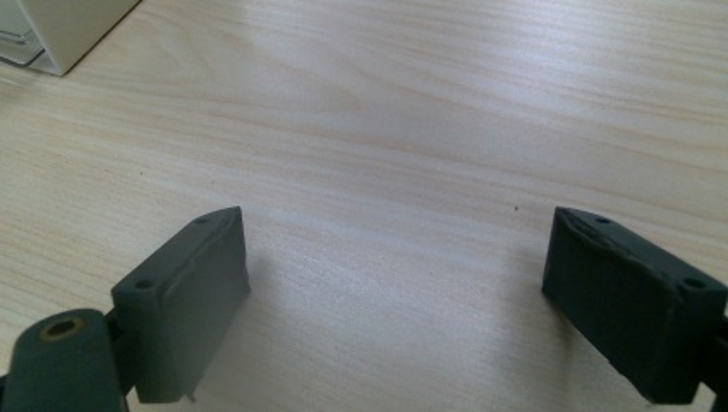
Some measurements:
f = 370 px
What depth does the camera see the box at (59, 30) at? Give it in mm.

That's 172 millimetres.

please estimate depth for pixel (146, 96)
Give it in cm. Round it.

I'd estimate 17 centimetres.

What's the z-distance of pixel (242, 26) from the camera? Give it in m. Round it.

Close to 0.19 metres.

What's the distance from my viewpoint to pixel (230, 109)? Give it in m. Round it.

I'd estimate 0.16 metres.

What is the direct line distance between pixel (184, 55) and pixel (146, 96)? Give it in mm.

It's about 29 millimetres.

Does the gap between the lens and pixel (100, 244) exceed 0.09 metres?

Yep

